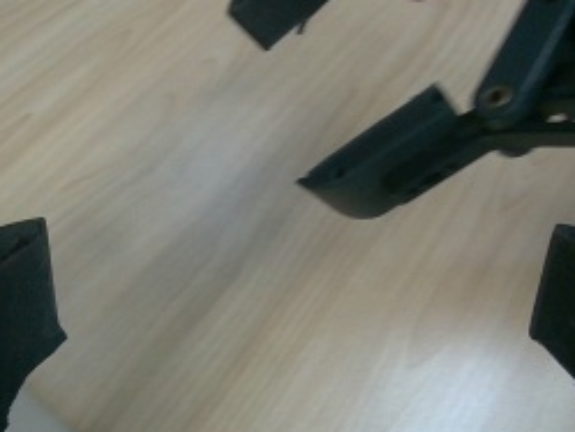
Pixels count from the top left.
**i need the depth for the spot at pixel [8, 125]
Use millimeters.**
About 311mm.

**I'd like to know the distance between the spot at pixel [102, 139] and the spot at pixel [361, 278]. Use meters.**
About 0.185m.

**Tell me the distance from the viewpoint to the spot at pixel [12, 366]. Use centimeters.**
About 7.3cm.

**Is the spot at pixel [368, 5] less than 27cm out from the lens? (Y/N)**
N.

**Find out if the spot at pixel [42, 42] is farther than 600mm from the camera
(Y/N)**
N.

